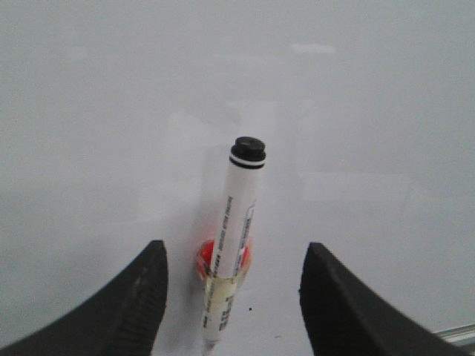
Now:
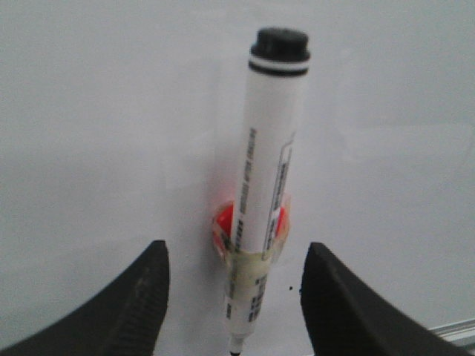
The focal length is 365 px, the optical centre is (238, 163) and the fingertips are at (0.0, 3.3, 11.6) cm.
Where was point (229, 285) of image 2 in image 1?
[207, 302]
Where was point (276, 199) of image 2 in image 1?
[242, 241]
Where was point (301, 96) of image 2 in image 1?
[260, 179]
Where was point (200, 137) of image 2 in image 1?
[192, 195]
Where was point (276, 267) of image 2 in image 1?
[240, 290]
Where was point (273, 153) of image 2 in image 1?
[242, 212]
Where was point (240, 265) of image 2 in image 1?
[216, 287]
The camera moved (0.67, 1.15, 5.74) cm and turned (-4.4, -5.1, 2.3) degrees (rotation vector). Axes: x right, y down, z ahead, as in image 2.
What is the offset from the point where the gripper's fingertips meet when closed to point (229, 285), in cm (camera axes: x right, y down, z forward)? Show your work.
Match in image 1: (207, 302)
Lens distortion: small
Without the rotation = (207, 302) rotated by (4.4, 5.1, -2.3) degrees = (245, 271)
Shift in x = 245 - 229 = 16 px
Pixels from centre = 245 - 238 = 7 px
Depth = (focal length × move right - pixels from centre × move ahead) / shift = (365 × 0.67 - 7 × 5.74) / 16 = (244.55 - 40.18) / 16 = 204.37 / 16 = 12.8 cm
Right of the camera = (x - centre x) × depth / focal length = (229 - 238) × 12.8 / 365 = -0.3 cm
Down from the camera = (y - centre y) × depth / focal length = (285 - 163) × 12.8 / 365 = 4.3 cm
Offset = (right, down, depth) - fingertips = (-0.3, 4.3, 12.8) - (0.0, 3.3, 11.6) = (-0.3, 1.0, 1.2) cm
If I closed now, would that point be between the fingertips? maybe
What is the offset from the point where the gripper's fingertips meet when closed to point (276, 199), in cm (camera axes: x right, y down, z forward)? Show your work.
Match in image 1: (242, 241)
Lens distortion: small
Without the rotation = (242, 241) rotated by (4.4, 5.1, -2.3) degrees = (277, 212)
Shift in y = 212 - 199 = 13 px
Pixels from centre = 212 - 163 = 49 px
Depth = (focal length × move down - pixels from centre × move ahead) / shift = (365 × 1.15 - 49 × 5.74) / 13 = (419.75 - 281.26) / 13 = 138.49 / 13 = 10.7 cm
Right of the camera = (x - centre x) × depth / focal length = (276 - 238) × 10.7 / 365 = 1.1 cm
Down from the camera = (y - centre y) × depth / focal length = (199 - 163) × 10.7 / 365 = 1.1 cm
Offset = (right, down, depth) - fingertips = (1.1, 1.1, 10.7) - (0.0, 3.3, 11.6) = (1.1, -2.2, -0.9) cm
If I closed now, would that point be between the fingertips? no
